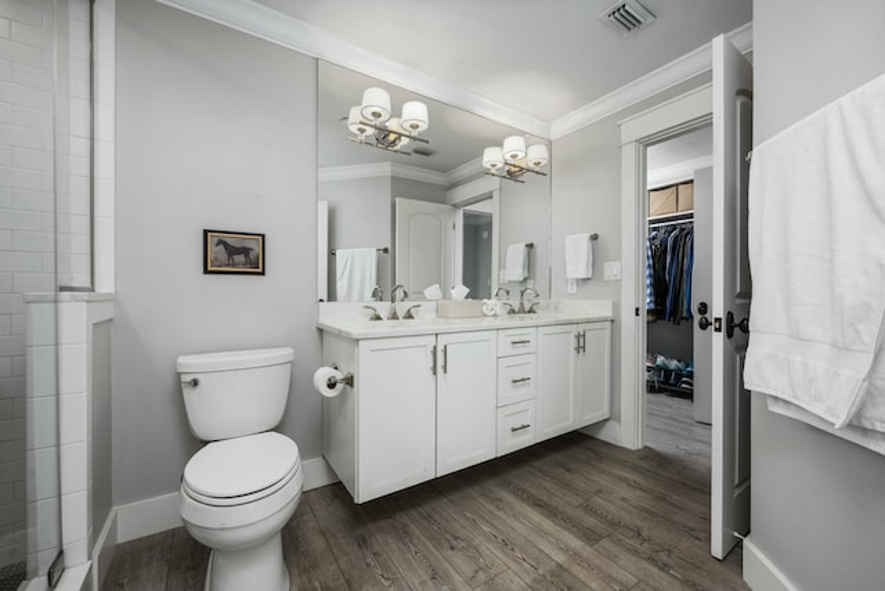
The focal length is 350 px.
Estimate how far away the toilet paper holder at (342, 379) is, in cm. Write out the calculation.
Opposite edges: (326, 381), (354, 381)
Real size ~ 12.1 cm
Apparent size = 354 - 326 = 28 px
Distance from the camera = focal length * real size / apparent size = 350 * 12.1 / 28 = 151.2 cm
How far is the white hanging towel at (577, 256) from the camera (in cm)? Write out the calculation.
Opposite edges: (579, 234), (579, 280)
Real size ~ 33.9 cm
Apparent size = 280 - 234 = 46 px
Distance from the camera = focal length * real size / apparent size = 350 * 33.9 / 46 = 257.9 cm
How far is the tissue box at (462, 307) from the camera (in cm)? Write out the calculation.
Opposite edges: (437, 309), (482, 308)
Real size ~ 29.5 cm
Apparent size = sqrt((482 - 437)**2 + (309 - 308)**2) = 45 px
Distance from the camera = focal length * real size / apparent size = 350 * 29.5 / 45 = 229.4 cm
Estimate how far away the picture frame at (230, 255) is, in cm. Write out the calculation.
Opposite edges: (203, 252), (265, 252)
Real size ~ 29.5 cm
Apparent size = 265 - 203 = 62 px
Distance from the camera = focal length * real size / apparent size = 350 * 29.5 / 62 = 166.5 cm
